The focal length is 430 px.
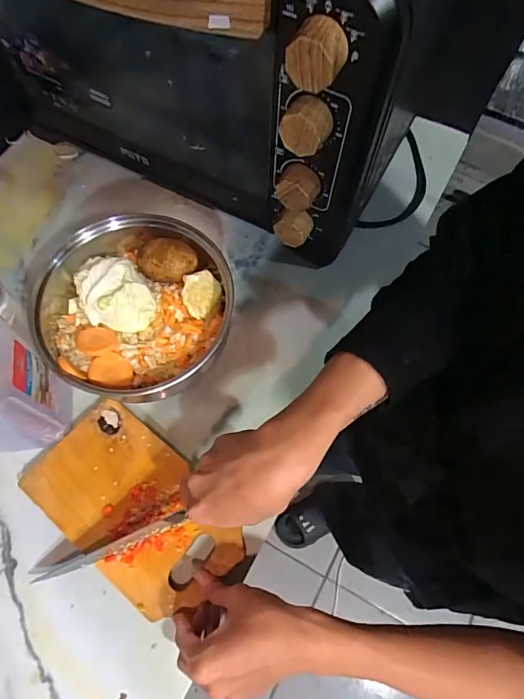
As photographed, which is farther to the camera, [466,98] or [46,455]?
[466,98]

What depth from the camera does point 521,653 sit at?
31.0 centimetres

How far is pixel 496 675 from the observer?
0.301m

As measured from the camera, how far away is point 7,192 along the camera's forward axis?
1.888 feet

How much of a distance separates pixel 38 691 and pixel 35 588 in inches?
3.43

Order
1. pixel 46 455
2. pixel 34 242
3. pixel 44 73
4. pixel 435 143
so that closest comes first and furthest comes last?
pixel 46 455 → pixel 44 73 → pixel 34 242 → pixel 435 143

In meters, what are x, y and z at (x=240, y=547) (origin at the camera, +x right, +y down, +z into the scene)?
(-0.021, 0.200, 0.423)

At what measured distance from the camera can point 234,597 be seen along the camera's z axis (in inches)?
14.33

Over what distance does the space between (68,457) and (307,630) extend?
0.944 ft

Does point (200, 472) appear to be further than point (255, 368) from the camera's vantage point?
No

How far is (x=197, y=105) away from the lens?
52.7cm

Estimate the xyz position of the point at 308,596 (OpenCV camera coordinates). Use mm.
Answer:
(126, 676, 1152)

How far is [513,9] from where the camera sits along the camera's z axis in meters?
0.474

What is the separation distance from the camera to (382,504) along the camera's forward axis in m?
0.478

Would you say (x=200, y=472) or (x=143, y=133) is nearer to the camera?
(x=200, y=472)

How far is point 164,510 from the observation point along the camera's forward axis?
42.9 cm

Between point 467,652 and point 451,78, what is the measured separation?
592 millimetres

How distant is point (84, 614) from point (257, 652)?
192 millimetres

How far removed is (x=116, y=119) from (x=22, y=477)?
1.416ft

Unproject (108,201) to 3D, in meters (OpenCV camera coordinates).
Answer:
(-0.207, -0.198, 0.582)

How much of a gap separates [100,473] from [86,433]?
0.046 m

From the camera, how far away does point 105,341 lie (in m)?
0.445

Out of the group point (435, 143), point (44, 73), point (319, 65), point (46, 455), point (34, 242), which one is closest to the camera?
point (319, 65)
